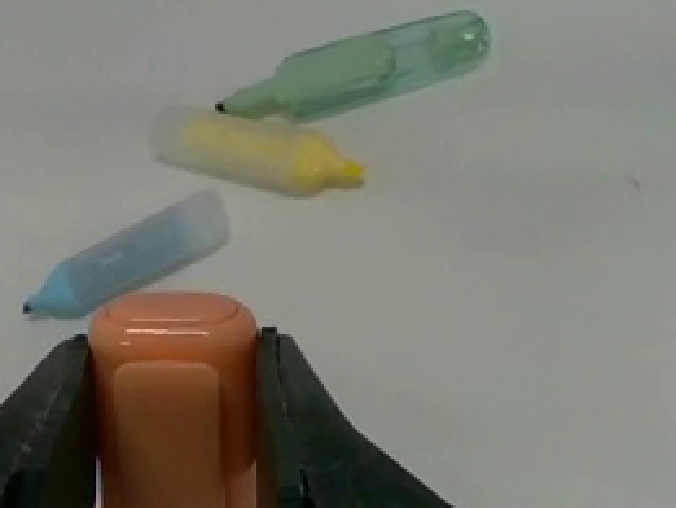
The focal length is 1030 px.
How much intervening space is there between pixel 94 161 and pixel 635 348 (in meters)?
0.251

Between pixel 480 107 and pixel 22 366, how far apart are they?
224 mm

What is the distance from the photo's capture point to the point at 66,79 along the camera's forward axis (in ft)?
1.602

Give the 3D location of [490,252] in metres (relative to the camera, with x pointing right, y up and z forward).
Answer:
(0.052, 0.001, 0.365)

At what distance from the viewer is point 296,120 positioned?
0.420 m

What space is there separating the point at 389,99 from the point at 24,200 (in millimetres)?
185

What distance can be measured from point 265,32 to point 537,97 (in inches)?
5.05

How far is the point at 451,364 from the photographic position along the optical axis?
14.07 inches

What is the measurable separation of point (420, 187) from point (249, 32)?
0.117m

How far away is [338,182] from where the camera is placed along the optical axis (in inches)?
15.78

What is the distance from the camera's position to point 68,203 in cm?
46.0

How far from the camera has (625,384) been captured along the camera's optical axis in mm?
331

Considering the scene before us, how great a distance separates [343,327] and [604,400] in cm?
9.6

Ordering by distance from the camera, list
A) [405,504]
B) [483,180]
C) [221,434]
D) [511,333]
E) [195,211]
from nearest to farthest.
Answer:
[405,504]
[221,434]
[511,333]
[483,180]
[195,211]

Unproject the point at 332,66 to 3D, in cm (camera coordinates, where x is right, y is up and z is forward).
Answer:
(-0.3, 7.5, 41.1)

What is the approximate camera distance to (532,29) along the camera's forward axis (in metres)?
0.387

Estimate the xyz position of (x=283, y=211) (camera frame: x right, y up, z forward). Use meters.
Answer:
(-0.022, 0.017, 0.408)

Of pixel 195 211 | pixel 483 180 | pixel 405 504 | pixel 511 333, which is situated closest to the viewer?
pixel 405 504

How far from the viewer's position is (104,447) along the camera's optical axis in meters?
0.139

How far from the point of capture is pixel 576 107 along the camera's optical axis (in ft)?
1.210

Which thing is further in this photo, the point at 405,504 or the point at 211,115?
the point at 211,115

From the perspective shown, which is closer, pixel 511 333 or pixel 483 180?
pixel 511 333

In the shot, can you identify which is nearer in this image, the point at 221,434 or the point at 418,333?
the point at 221,434
